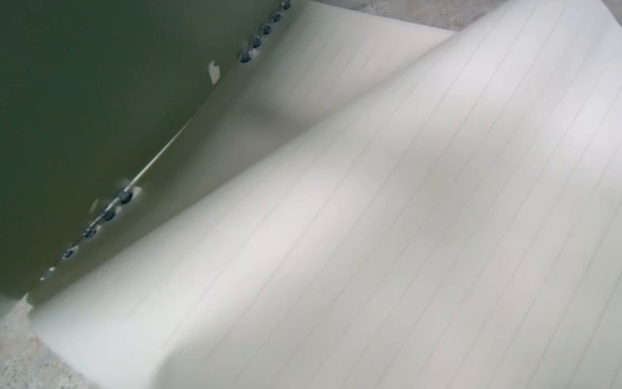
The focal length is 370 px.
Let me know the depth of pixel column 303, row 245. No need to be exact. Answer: 13 centimetres
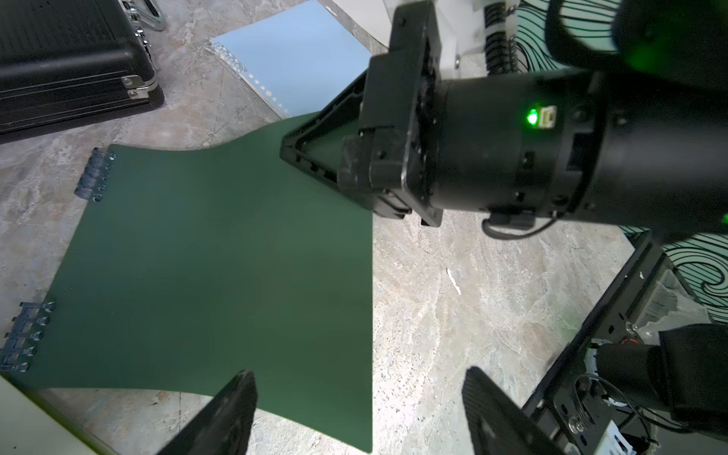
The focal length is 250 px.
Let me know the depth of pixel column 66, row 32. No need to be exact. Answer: 20 centimetres
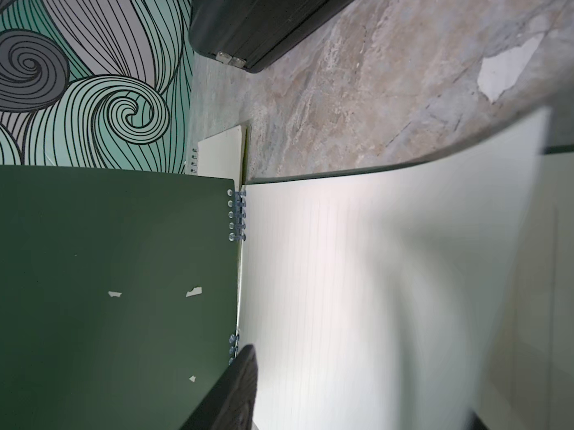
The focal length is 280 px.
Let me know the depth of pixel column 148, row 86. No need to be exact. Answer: 57 centimetres
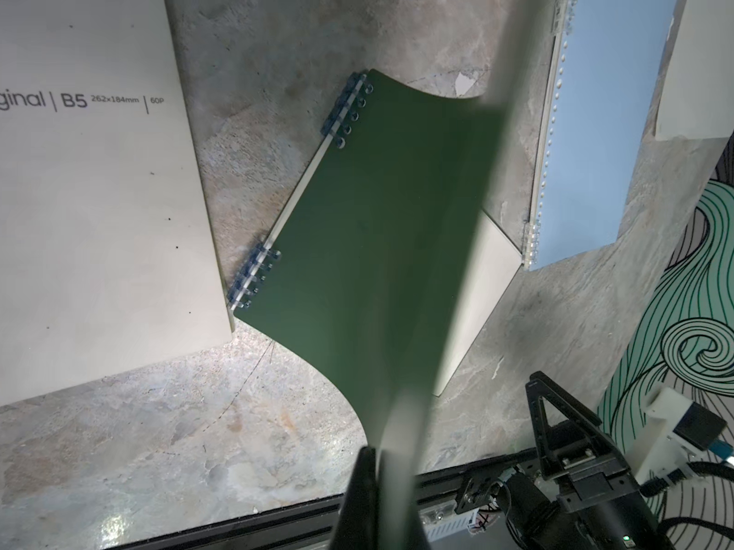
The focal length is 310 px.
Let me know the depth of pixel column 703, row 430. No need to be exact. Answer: 25 centimetres
